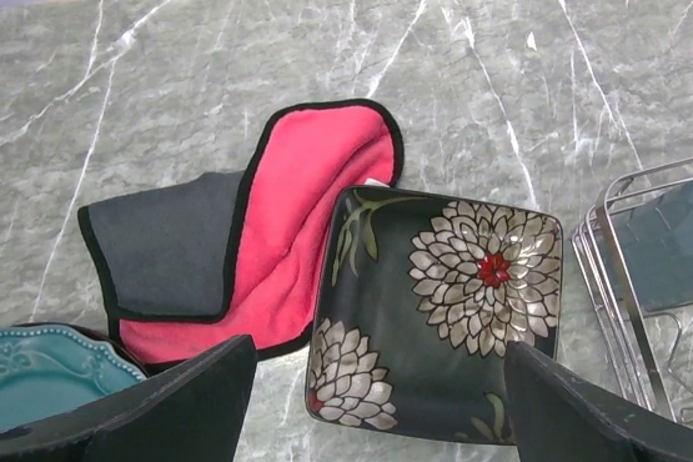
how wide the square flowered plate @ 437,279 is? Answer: 193mm.
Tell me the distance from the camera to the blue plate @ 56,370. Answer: 364mm.
